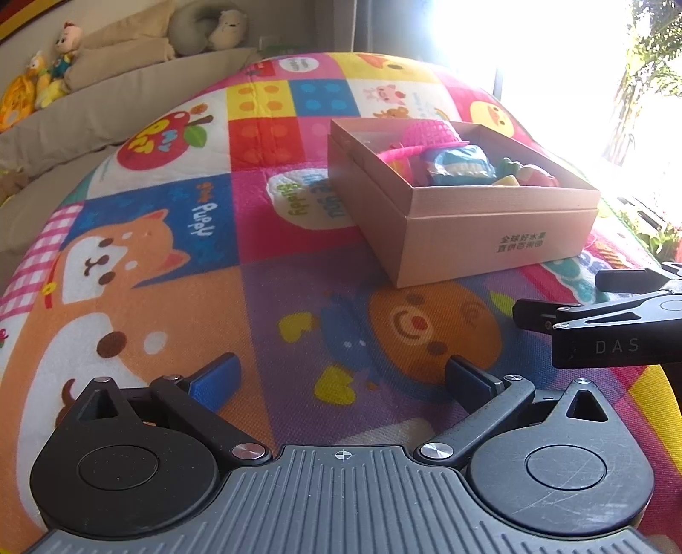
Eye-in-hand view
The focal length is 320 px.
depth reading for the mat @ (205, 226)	26.2 centimetres
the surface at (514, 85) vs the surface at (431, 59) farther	the surface at (514, 85)
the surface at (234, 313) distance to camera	18.3 centimetres
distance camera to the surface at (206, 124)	37.0 centimetres
